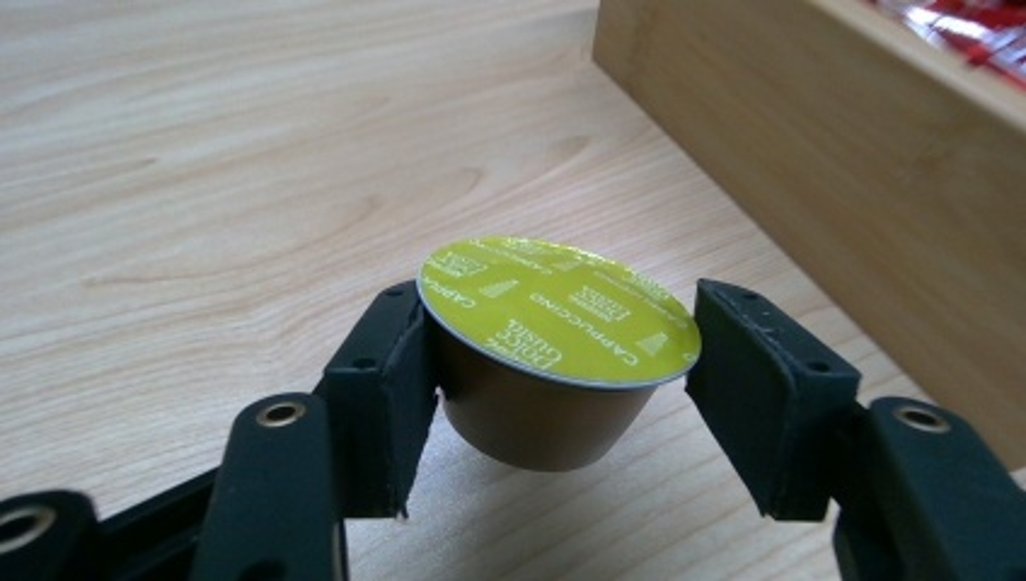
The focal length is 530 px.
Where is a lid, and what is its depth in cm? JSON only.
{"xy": [545, 306], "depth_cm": 8.6}
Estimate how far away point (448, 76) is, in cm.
25.2
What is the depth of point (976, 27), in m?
0.137
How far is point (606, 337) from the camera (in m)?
0.082
